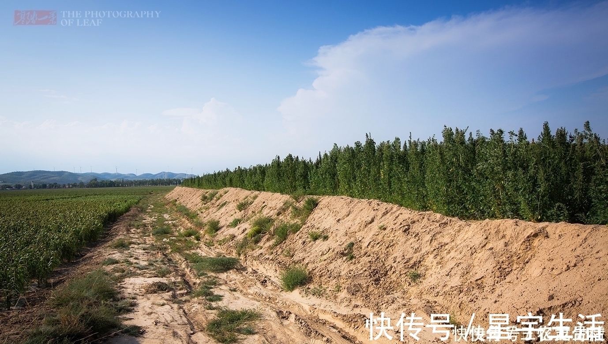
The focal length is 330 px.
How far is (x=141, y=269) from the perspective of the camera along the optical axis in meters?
12.3

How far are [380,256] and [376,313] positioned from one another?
2286mm

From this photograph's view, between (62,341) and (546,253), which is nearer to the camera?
(62,341)

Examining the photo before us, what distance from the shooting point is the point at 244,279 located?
1121 centimetres

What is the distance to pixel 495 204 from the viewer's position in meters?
8.88

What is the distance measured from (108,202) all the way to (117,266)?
35483 mm

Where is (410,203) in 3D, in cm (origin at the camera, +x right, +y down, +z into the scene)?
(380, 112, 1186)

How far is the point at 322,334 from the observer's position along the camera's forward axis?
6969 mm

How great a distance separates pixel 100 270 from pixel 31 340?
21.2ft

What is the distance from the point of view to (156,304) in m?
8.80

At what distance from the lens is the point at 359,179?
613 inches

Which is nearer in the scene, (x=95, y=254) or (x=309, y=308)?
(x=309, y=308)

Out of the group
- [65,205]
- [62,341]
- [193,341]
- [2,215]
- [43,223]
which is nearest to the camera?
[62,341]

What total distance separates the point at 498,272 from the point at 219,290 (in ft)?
24.8

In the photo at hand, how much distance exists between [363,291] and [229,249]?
8.83 m

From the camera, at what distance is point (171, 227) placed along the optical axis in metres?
24.2

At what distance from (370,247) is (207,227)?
13.6 m

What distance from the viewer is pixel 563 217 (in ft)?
25.4

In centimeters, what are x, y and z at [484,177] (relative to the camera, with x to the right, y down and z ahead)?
(508, 16, 938)

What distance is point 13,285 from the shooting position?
873 centimetres

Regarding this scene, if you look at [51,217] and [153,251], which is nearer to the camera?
[153,251]

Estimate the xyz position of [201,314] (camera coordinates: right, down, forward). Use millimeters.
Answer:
(-2499, 3487, 8141)

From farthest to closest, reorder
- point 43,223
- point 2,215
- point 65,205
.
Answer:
point 65,205
point 2,215
point 43,223
